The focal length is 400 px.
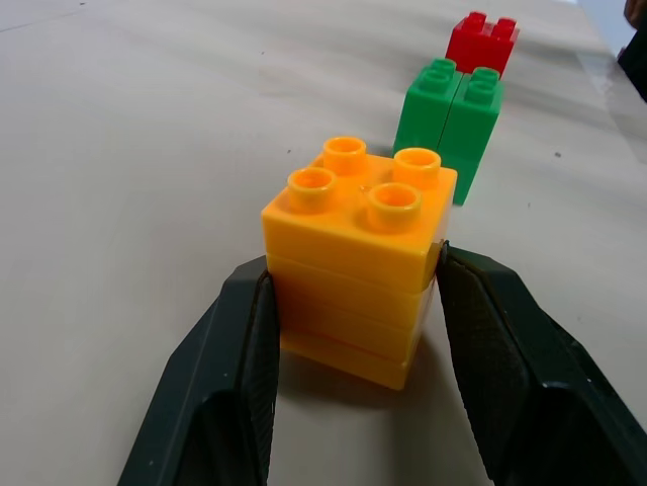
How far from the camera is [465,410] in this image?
0.277 ft

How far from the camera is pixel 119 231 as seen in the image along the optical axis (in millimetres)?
119

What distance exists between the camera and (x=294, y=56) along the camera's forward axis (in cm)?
24.0

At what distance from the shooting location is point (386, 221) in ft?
0.239

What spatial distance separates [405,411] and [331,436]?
0.056ft

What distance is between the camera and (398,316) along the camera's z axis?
3.18 inches

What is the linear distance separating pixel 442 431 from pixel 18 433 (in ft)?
0.278

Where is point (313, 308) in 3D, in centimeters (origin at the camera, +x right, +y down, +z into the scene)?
(-0.2, 1.4, 8.6)

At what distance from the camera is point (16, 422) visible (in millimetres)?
78

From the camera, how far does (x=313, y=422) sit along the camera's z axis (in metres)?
0.081

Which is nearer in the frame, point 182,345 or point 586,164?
point 182,345

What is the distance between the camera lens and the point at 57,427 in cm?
7.8

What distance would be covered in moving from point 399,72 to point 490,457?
0.220m

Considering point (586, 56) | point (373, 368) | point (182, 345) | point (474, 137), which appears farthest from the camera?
point (586, 56)

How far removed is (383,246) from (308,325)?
30mm

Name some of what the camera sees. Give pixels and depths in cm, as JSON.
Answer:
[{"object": "yellow-orange cube", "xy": [354, 253], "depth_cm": 7.4}]

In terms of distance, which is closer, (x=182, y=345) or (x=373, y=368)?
(x=182, y=345)

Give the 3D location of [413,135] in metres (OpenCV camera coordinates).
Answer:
(0.032, -0.039, 0.144)
